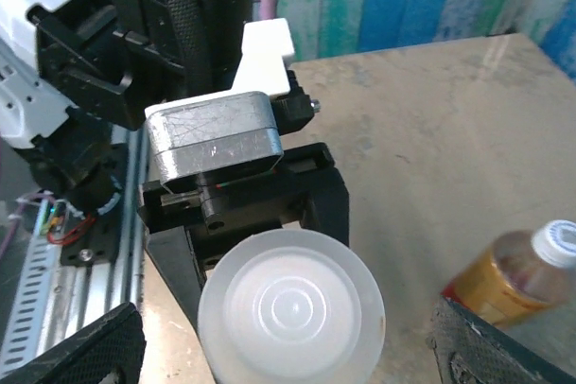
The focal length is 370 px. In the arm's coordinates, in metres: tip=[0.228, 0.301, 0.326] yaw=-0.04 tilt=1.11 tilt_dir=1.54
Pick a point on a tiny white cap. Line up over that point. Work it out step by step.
Tiny white cap: at (560, 242)
Going straight down, the gripper lands at: (287, 337)
Gap right in the picture ≈ 0.187 m
Gap up in the picture ≈ 0.093 m
Picture right, in the arm's axes = (cos(yaw), sin(yaw)) = (cos(-0.04), sin(-0.04)) = (0.999, -0.040)
Picture up, in the arm's axes = (-sin(yaw), cos(yaw)) = (0.040, 0.999)
Move = gap right · picture right + gap up · picture up = 0.187 · (0.999, -0.040) + 0.093 · (0.040, 0.999) = (0.191, 0.085) m
Target = tip + move = (0.228, 0.301) + (0.191, 0.085) = (0.419, 0.386) m
Distance to move = √(0.191² + 0.085²) = 0.209 m
Lined up to begin with (within 0.02 m)? 0.209 ≥ 0.02, so no
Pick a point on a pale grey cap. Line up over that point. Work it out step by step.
Pale grey cap: at (290, 320)
Going straight down, the gripper lands at: (287, 337)
Gap right in the picture ≈ 0.002 m
Gap up in the picture ≈ 0.005 m
Picture right, in the arm's axes = (cos(yaw), sin(yaw)) = (cos(-0.04), sin(-0.04)) = (0.999, -0.040)
Picture up, in the arm's axes = (-sin(yaw), cos(yaw)) = (0.040, 0.999)
Move = gap right · picture right + gap up · picture up = 0.002 · (0.999, -0.040) + 0.005 · (0.040, 0.999) = (0.002, 0.005) m
Target = tip + move = (0.228, 0.301) + (0.002, 0.005) = (0.230, 0.306) m
Distance to move = √(0.002² + 0.005²) = 0.005 m
Lined up to begin with (within 0.02 m)? 0.005 < 0.02, so yes
